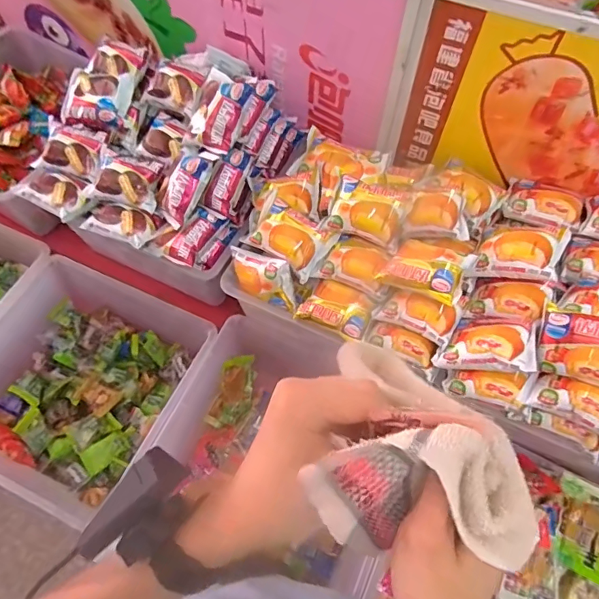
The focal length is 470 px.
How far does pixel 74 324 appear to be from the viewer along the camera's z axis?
2.459 feet

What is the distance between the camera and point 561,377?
481 millimetres

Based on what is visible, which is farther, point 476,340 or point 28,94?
point 28,94

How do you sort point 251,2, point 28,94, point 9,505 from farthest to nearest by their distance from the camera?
point 9,505
point 28,94
point 251,2

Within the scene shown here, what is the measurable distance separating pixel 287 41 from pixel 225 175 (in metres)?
0.188

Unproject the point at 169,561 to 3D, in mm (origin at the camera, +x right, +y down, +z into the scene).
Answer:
(-78, 158, 282)

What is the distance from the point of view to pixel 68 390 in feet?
2.302

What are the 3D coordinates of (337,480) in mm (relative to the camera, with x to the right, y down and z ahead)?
(20, 95, 245)

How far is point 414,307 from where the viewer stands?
0.526 metres

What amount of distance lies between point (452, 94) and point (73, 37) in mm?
617

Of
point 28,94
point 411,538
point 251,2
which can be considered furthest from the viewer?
point 28,94

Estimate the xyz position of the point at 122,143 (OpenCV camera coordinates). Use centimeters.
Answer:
(-24.2, -21.2, 63.9)

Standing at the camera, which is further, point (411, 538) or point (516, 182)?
point (516, 182)

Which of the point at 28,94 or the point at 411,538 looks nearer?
the point at 411,538

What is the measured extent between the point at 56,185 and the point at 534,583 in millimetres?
724

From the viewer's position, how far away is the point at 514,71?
508 millimetres

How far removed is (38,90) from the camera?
2.473 ft

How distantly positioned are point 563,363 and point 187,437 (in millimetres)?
463

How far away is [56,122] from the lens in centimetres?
64.2

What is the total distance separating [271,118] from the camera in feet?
2.068

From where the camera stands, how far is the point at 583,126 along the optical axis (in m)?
0.527

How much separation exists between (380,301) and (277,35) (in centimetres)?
36.0

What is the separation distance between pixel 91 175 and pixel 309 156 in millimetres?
293
